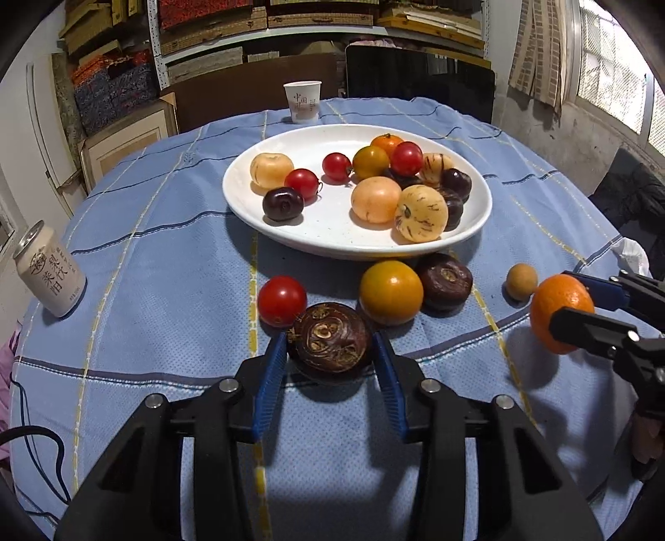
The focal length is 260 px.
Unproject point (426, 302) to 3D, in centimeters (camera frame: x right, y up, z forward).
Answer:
(6.2, -1.8, 15.3)

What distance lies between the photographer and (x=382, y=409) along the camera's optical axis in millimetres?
120

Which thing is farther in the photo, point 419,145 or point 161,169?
point 161,169

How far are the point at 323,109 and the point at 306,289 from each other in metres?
0.508

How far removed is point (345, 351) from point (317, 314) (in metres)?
0.023

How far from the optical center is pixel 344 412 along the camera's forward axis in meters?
0.120

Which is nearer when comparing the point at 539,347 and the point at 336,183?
the point at 539,347

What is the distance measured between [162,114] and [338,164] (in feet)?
4.022

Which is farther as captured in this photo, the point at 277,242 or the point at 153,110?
the point at 153,110

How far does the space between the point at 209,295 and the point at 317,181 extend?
133 mm

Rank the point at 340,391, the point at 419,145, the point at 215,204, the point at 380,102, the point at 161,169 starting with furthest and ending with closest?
the point at 380,102 > the point at 161,169 > the point at 419,145 > the point at 215,204 > the point at 340,391

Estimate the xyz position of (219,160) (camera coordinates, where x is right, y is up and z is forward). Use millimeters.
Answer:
(-167, 176, 340)

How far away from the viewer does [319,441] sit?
0.109 meters

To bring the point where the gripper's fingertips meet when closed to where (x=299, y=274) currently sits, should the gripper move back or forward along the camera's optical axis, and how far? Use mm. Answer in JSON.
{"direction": "forward", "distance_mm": 52}

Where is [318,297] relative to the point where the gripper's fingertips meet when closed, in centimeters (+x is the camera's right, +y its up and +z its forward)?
(-0.6, 2.0, 3.8)

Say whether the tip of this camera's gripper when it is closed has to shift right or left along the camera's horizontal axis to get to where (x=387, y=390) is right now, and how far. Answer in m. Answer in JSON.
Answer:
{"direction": "right", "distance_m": 0.022}

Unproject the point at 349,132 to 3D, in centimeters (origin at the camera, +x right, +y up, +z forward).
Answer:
(2.9, 19.2, 30.7)

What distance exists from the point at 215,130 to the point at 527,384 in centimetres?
63.5

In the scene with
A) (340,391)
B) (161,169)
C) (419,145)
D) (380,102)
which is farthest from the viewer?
(380,102)

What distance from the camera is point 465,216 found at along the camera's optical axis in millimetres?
199

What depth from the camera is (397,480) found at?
0.302ft

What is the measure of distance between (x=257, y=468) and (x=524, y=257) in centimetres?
25.6

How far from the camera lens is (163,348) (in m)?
0.141

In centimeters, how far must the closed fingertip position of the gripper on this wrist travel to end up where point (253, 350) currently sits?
4.8

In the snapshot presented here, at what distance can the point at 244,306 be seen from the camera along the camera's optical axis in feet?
0.536

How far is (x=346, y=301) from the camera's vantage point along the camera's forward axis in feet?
0.543

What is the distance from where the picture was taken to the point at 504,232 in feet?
0.675
